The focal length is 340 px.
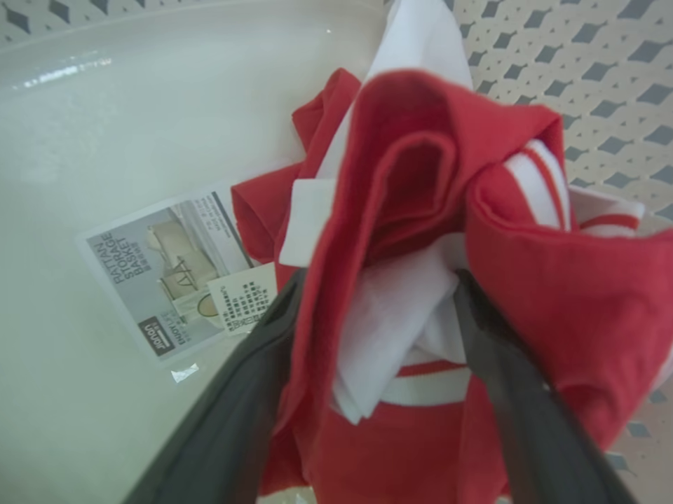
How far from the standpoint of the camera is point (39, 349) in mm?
138

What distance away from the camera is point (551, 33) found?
0.104m

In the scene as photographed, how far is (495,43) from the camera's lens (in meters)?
0.121

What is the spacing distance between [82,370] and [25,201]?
6.8cm

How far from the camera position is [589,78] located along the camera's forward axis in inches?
3.97

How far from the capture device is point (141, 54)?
0.139m

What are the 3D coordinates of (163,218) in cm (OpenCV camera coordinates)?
(-7.1, -1.4, 14.9)

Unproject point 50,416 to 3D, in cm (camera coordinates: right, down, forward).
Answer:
(-11.4, 6.6, 14.0)

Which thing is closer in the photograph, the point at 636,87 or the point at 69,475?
the point at 636,87

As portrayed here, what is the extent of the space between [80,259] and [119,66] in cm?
7.6

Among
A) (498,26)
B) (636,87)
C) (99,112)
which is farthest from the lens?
(99,112)

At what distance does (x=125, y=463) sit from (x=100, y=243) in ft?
0.312

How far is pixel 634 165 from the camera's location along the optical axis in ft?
0.324

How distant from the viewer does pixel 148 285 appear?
5.84 inches

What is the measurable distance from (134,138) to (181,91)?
2.7 cm

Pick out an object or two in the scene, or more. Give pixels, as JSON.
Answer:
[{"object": "clothing", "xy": [415, 211]}]

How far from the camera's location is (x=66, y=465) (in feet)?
0.468

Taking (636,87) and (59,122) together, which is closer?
(636,87)
